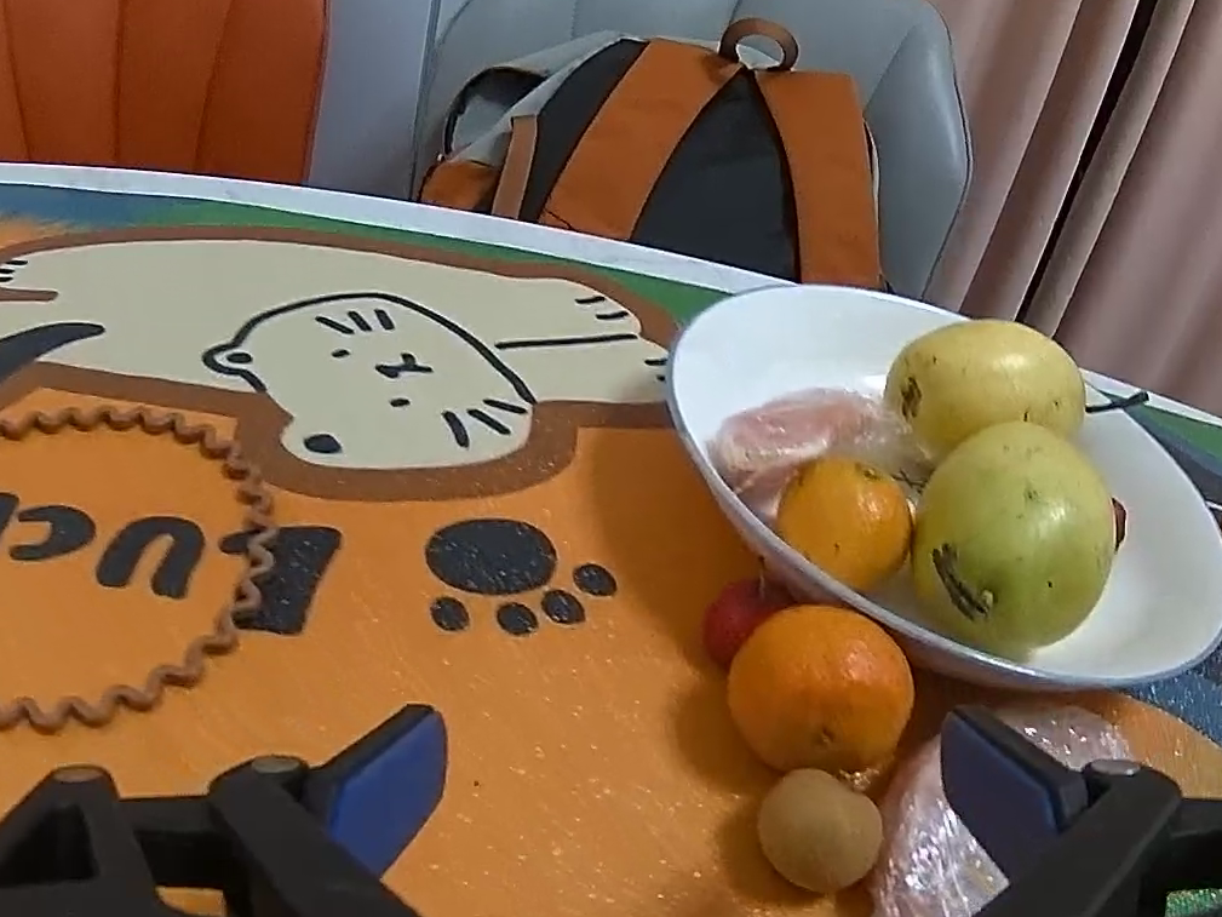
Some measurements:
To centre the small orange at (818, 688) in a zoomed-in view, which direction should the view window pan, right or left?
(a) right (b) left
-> a
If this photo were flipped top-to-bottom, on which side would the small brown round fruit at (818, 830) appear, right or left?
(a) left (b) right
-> b
